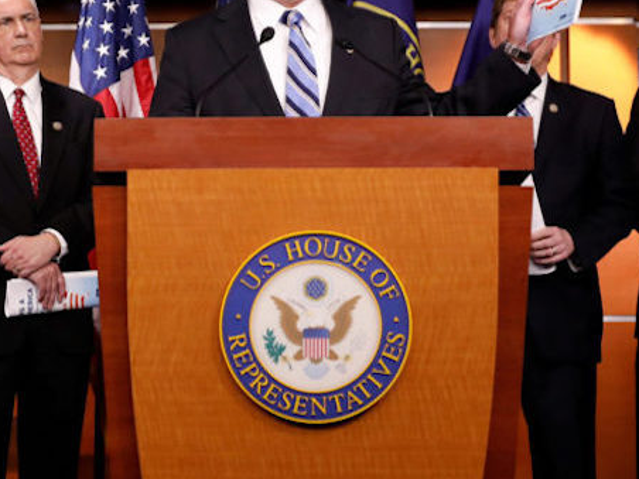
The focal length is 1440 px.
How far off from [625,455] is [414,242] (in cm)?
397

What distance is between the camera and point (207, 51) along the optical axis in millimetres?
2701

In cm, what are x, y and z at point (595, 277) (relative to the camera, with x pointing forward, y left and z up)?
(430, -82, -11)

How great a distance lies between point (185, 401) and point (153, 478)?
0.12 m

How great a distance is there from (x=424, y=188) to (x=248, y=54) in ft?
2.27

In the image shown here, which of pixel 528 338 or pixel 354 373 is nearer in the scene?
pixel 354 373

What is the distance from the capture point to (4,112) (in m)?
4.22

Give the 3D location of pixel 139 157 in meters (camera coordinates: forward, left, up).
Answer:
(2.13, 0.27, 0.12)

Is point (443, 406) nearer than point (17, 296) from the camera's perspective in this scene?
Yes

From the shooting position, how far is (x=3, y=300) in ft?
13.3

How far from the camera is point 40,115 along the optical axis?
170 inches

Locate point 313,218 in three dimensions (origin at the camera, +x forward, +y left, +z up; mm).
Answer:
(2087, 10, 31)

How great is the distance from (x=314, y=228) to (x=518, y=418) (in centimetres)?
44

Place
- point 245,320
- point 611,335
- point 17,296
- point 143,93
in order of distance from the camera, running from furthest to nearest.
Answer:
1. point 611,335
2. point 143,93
3. point 17,296
4. point 245,320

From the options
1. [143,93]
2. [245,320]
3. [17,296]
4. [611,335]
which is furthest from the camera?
[611,335]

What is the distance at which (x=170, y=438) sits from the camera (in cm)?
209

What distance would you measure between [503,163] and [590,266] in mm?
2142

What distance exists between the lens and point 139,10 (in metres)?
4.82

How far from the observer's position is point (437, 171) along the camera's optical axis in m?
2.11

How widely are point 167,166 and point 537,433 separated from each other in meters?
2.36

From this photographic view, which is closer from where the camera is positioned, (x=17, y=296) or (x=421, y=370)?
(x=421, y=370)

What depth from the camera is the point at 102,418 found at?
4.68m

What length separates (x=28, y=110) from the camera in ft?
14.2
